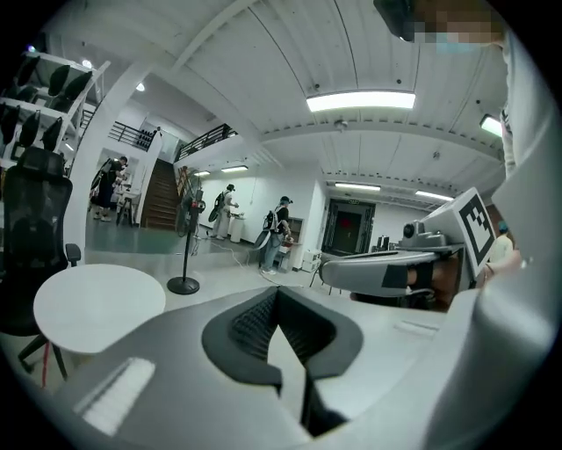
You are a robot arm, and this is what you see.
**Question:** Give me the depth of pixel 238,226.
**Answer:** About 3.80 m.

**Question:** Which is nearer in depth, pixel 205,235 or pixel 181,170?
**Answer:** Pixel 205,235.

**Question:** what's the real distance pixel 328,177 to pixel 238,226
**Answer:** About 3.13 m.

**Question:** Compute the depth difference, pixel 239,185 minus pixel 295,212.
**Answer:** About 1.12 m.

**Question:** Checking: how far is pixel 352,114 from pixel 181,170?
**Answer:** About 6.27 m.

